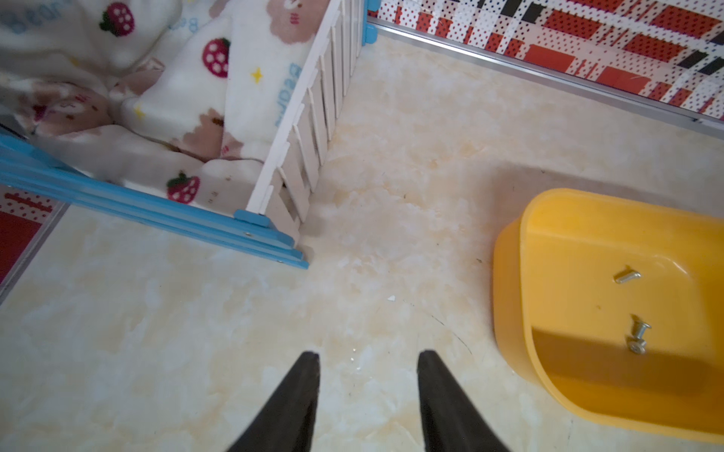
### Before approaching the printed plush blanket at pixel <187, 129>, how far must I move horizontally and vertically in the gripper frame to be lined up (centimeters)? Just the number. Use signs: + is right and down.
[-16.5, -5.4]

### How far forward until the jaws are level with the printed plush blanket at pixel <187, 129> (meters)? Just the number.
0.184

